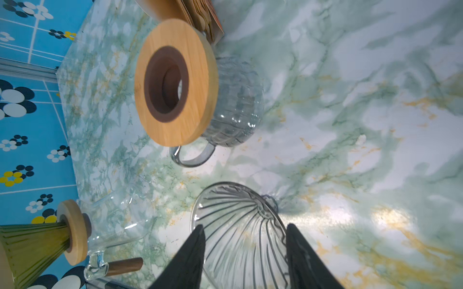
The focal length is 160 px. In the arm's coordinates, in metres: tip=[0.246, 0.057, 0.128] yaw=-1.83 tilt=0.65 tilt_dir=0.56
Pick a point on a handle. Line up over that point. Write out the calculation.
Handle: pixel (129, 265)
Where the gripper would land: (290, 180)
Error right in the picture: about -0.299 m
Error up in the picture: about -0.186 m
Picture right, in the arm's axes = (cos(yaw), sin(yaw)) = (cos(-1.83), sin(-1.83)) = (-0.256, -0.967)
Picture up, in the arm's axes = (-sin(yaw), cos(yaw)) = (0.967, -0.256)
Move = error right * picture right + error up * picture up = -0.299 * (-0.256, -0.967) + (-0.186) * (0.967, -0.256) = (-0.103, 0.337) m
New position = tip + move = (0.246, 0.057) + (-0.103, 0.337) = (0.143, 0.394) m
Length of the move = sqrt((-0.103)^2 + 0.337^2) = 0.352 m
Lined up before the move (within 0.02 m)? 0.352 >= 0.02, so no
